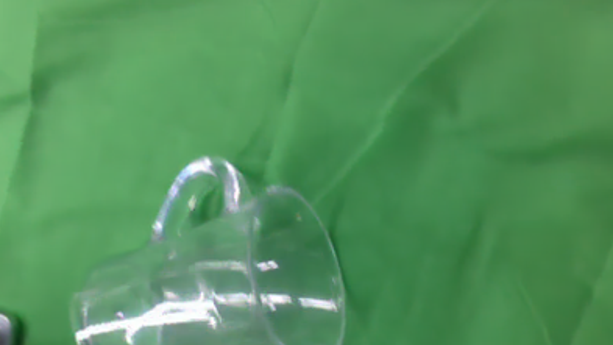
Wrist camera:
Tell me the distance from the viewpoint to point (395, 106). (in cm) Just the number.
37.8
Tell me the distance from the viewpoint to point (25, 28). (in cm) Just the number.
46.8
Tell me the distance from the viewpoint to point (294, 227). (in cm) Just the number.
39.9
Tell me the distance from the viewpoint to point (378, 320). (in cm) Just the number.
38.2
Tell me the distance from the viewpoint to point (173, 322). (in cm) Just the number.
34.3
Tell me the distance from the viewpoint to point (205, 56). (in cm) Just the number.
42.0
